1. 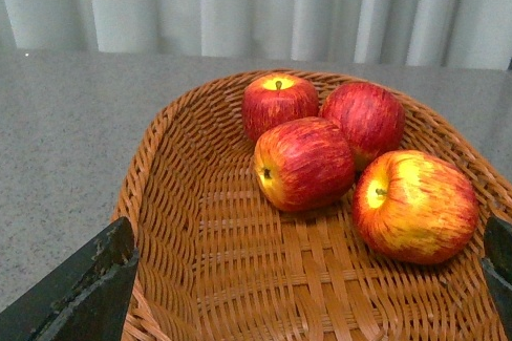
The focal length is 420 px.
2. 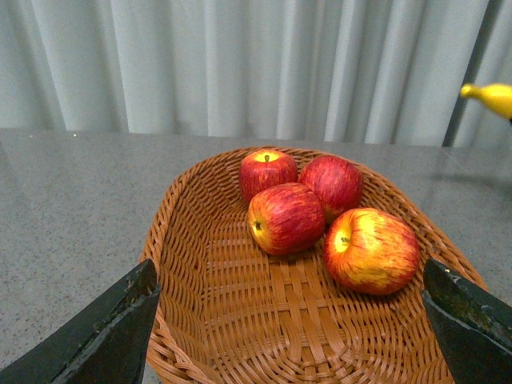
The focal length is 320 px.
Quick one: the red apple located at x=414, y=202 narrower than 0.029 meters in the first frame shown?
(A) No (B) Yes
(A) No

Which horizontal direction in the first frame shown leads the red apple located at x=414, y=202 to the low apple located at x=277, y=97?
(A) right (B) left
(B) left

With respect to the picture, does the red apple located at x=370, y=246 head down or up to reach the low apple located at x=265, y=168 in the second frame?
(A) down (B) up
(B) up

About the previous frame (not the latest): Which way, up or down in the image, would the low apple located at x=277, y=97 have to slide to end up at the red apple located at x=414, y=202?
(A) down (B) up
(A) down

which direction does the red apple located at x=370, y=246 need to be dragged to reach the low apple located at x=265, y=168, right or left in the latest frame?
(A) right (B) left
(B) left

